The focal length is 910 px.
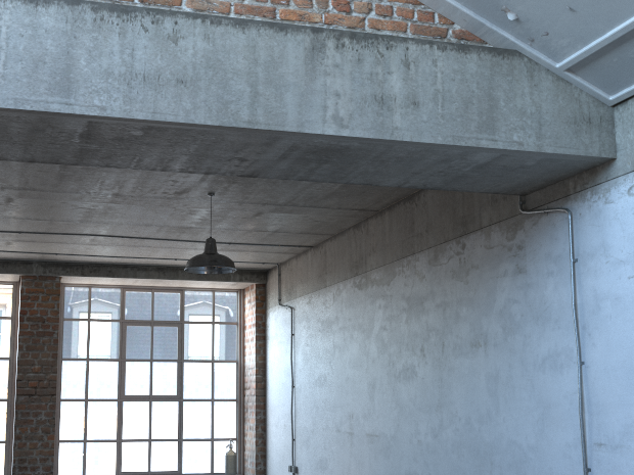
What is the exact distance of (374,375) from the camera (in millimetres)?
9583

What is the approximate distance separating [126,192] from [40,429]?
205 inches

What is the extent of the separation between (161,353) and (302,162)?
8.54 metres

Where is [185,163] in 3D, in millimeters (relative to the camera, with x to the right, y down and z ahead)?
(-865, -484, 5926)

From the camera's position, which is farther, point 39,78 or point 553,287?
point 553,287

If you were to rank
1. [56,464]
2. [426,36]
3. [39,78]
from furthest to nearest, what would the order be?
[56,464] → [426,36] → [39,78]

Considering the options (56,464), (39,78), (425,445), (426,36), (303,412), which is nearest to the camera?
(39,78)

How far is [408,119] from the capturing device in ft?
18.2

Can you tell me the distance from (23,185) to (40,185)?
0.53 feet

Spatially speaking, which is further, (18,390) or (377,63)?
(18,390)

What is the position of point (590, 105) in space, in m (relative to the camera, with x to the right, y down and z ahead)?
(1.76, -0.85, 5.99)

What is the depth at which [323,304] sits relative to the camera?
11219mm

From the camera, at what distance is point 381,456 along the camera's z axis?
30.5 ft

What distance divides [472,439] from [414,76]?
337cm

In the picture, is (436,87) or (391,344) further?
(391,344)

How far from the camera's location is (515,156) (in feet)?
19.4

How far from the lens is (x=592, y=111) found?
5987 millimetres

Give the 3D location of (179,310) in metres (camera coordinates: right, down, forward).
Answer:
(-2.15, 1.14, 14.07)

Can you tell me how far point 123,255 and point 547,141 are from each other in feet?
25.2

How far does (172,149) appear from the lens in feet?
18.3

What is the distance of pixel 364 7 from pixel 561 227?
2.14 meters

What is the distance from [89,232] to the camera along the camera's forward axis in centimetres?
1061

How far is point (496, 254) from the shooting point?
7.35 m
